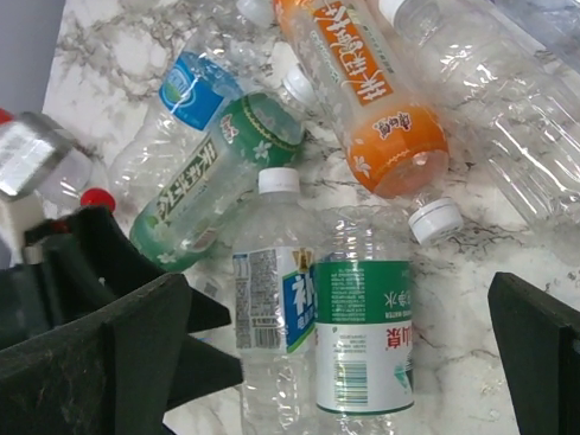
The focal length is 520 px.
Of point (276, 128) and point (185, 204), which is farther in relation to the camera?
point (185, 204)

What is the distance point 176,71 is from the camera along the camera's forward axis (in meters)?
0.449

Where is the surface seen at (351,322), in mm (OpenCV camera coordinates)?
(37, 63, 306)

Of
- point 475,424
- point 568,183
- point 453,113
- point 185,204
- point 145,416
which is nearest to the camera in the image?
point 145,416

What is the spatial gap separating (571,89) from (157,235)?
32.9 centimetres

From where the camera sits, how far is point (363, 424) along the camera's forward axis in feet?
1.038

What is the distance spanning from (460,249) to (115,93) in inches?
18.43

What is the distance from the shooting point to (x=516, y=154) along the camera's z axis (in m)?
0.306

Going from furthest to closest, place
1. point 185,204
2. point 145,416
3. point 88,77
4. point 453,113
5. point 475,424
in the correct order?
point 88,77, point 185,204, point 453,113, point 475,424, point 145,416

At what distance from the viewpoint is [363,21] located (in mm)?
337

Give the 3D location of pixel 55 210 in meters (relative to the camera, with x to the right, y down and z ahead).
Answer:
(-0.298, -0.009, 0.705)

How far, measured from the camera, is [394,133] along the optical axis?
0.298 meters

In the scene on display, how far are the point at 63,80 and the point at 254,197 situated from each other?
0.442 meters

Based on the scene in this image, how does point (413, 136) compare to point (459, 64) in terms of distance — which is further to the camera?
point (459, 64)

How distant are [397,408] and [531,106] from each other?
202mm

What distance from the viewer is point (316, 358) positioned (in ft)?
1.074

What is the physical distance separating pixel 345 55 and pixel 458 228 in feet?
0.431

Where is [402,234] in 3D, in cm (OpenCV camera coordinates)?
(7.2, 1.1, 32.1)

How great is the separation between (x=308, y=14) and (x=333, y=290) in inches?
7.29

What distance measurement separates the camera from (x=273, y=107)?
397mm

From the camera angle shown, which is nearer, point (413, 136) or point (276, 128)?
point (413, 136)

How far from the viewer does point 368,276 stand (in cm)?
30.7

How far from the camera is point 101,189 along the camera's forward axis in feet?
1.876
